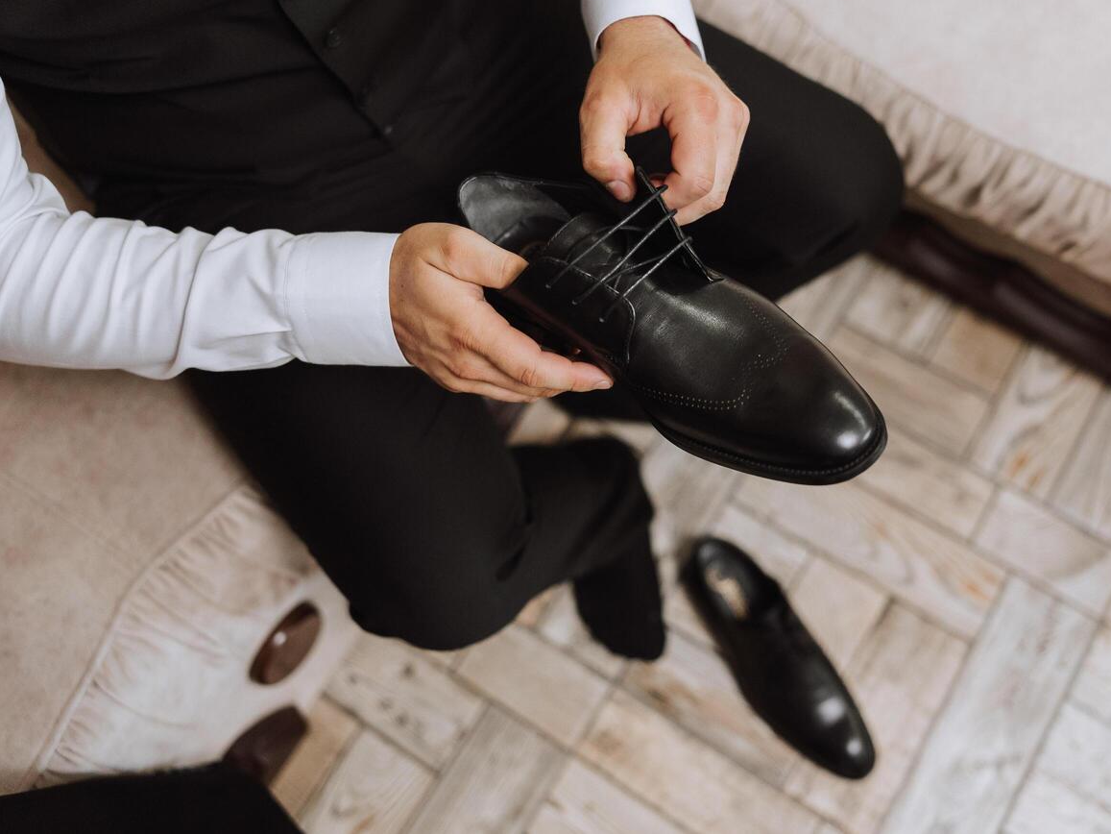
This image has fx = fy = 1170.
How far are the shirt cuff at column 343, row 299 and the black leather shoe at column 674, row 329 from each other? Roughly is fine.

199 millimetres

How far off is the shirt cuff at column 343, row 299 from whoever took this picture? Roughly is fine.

703 millimetres

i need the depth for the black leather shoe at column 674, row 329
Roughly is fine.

705 millimetres

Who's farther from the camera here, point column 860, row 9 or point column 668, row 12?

point column 860, row 9

